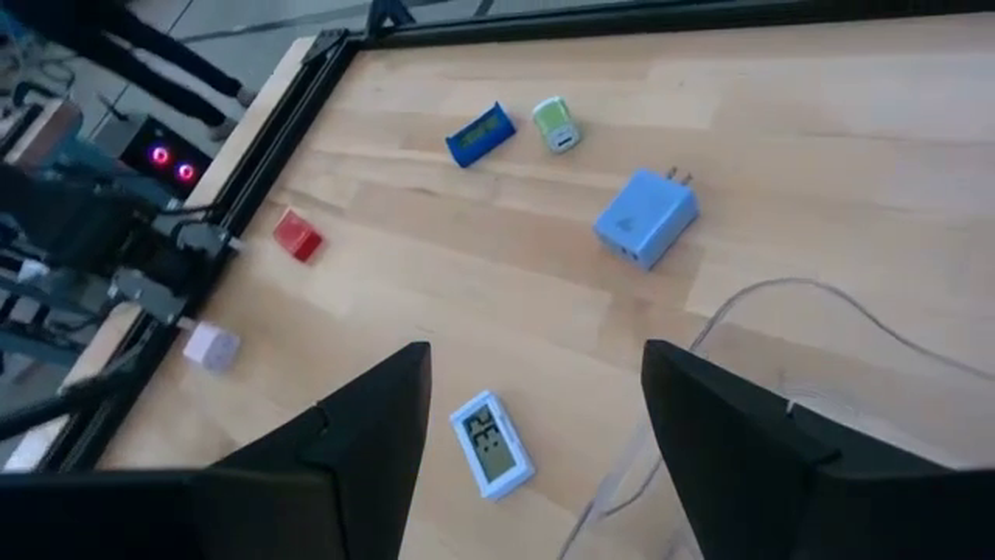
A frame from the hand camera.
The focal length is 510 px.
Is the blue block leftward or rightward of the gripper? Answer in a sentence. Horizontally, the blue block is offset from the gripper to the right.
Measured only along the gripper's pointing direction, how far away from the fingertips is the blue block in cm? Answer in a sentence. Along where the gripper points, the separation between its tips and the blue block is 23.1 cm.
